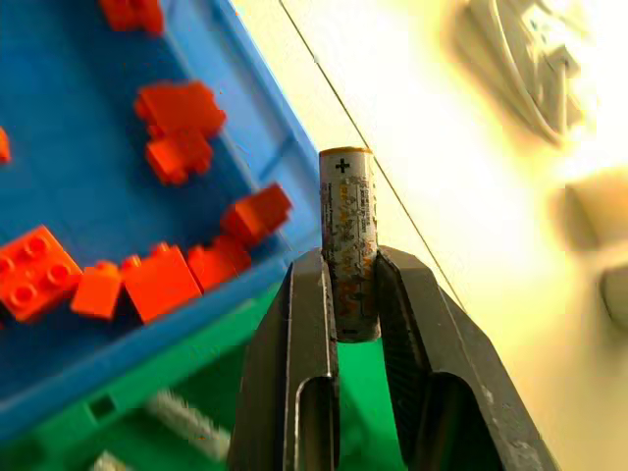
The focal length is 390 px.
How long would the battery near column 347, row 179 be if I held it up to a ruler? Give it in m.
0.047 meters
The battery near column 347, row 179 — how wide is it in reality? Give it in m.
0.013 meters
